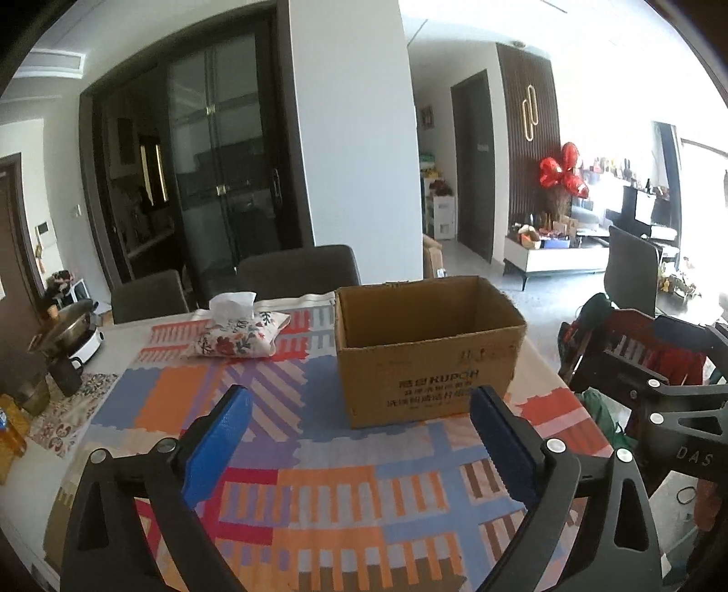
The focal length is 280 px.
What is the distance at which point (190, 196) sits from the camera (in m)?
1.339

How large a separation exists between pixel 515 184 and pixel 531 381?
2402 mm

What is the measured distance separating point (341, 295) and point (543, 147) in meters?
2.709

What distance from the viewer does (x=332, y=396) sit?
43.4 centimetres

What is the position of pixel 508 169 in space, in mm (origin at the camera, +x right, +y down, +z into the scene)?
(1335, -1263, 2033)

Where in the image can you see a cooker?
[68,330]

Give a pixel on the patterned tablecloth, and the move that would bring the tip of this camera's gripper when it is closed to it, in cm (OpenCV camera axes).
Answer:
(282, 410), offset (-12.3, 12.5, 28.1)

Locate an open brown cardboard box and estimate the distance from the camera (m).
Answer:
[423, 360], 0.305 m

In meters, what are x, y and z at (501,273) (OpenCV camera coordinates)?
(1.411, -0.361, 2.536)

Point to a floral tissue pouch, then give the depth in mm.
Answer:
[239, 335], 516 mm

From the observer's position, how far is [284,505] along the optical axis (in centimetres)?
26.9

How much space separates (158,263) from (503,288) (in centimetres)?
313.8

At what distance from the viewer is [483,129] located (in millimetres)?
2331

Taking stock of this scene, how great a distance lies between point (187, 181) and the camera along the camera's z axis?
1.291 m

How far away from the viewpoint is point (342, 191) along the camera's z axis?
1.350 metres

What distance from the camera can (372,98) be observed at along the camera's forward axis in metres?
1.119

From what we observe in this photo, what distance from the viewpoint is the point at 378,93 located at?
1108 millimetres

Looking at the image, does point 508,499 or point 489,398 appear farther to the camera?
point 508,499

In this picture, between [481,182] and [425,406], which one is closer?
[425,406]

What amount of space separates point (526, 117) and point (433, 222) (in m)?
1.970

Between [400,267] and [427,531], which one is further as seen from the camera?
[400,267]
